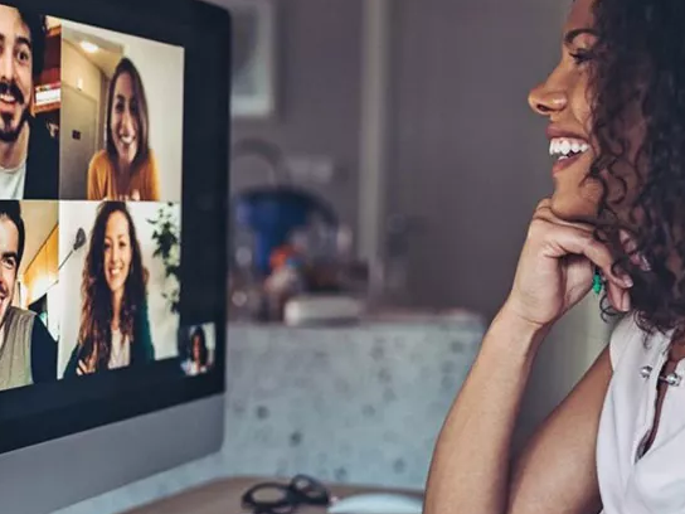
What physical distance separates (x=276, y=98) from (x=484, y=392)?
4.11 m

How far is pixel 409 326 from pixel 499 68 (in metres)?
2.98

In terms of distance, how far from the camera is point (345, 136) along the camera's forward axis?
521 cm

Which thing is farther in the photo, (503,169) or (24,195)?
(503,169)

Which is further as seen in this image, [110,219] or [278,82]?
[278,82]

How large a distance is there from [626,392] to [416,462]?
65 centimetres

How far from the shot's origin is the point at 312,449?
1.73m

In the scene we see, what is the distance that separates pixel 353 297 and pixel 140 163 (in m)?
0.88

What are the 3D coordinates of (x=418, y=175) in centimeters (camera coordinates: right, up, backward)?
(30, 32, -509)

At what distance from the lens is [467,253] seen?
4.97m

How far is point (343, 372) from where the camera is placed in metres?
1.73

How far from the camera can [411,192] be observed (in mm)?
5128

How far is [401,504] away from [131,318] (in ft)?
1.17

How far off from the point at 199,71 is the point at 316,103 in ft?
13.4

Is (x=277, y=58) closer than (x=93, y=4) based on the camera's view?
No

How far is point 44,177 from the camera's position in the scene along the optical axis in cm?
95

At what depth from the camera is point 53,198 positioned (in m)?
0.96

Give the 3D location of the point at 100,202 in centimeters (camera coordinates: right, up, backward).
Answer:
(-20, 4, -103)

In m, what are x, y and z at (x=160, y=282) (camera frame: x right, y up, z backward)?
(-0.16, -0.02, -1.15)

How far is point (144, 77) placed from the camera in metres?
1.10

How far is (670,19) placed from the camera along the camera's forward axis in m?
0.94

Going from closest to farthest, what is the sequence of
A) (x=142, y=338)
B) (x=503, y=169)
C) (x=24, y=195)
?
1. (x=24, y=195)
2. (x=142, y=338)
3. (x=503, y=169)

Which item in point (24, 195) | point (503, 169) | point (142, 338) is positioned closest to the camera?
point (24, 195)
